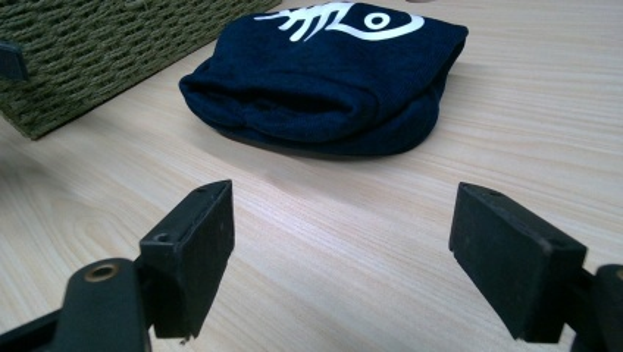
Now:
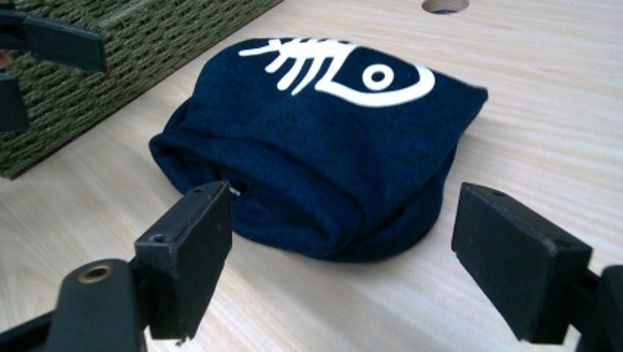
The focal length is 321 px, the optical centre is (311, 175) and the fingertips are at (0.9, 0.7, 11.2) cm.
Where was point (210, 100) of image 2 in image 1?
[231, 51]
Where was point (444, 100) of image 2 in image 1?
[433, 31]
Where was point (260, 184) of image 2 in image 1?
[285, 94]
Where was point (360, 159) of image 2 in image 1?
[370, 68]
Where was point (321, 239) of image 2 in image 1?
[343, 114]
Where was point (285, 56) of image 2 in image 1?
[295, 19]
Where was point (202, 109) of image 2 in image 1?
[223, 59]
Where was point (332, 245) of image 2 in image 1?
[354, 115]
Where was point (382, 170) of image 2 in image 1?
[388, 77]
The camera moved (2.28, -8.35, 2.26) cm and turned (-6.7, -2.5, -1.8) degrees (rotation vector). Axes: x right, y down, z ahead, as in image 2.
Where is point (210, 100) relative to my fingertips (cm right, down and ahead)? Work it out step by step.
In image 1: (231, 51)
Lens distortion: small
Without the rotation = (231, 51) rotated by (6.7, 2.5, 1.8) degrees = (246, 5)
Shift in y = 5 − 100 = -95 px
Pixels from centre = 5 − 175 = -170 px
Depth = (focal length × move down − pixels from centre × move ahead) ÷ shift = (321 × (-8.35) − (-170) × 2.26) ÷ (-95) = (-2680.35 − (-384.2)) ÷ (-95) = -2296.15 ÷ (-95) = 24.2 cm
Right of the camera = (x − centre x) × depth ÷ focal length = (210 − 311) × 24.2 ÷ 321 = -7.6 cm
Down from the camera = (y − centre y) × depth ÷ focal length = (100 − 175) × 24.2 ÷ 321 = -5.7 cm
Offset = (right, down, depth) − fingertips = (-7.6, -5.7, 24.2) − (0.9, 0.7, 11.2) = (-8.5, -6.4, 13.0) cm
Is that point where the fingertips would close? no
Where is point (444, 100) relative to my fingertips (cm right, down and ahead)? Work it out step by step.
In image 1: (433, 31)
Lens distortion: small
Without the rotation = (433, 31) rotated by (6.7, 2.5, 1.8) degrees = (463, -16)
Shift in y = -16 − 100 = -116 px
Pixels from centre = -16 − 175 = -191 px
Depth = (focal length × move down − pixels from centre × move ahead) ÷ shift = (321 × (-8.35) − (-191) × 2.26) ÷ (-116) = (-2680.35 − (-431.66)) ÷ (-116) = -2248.69 ÷ (-116) = 19.4 cm
Right of the camera = (x − centre x) × depth ÷ focal length = (444 − 311) × 19.4 ÷ 321 = 8.0 cm
Down from the camera = (y − centre y) × depth ÷ focal length = (100 − 175) × 19.4 ÷ 321 = -4.5 cm
Offset = (right, down, depth) − fingertips = (8.0, -4.5, 19.4) − (0.9, 0.7, 11.2) = (7.1, -5.2, 8.2) cm
Is that point where the fingertips would close? no
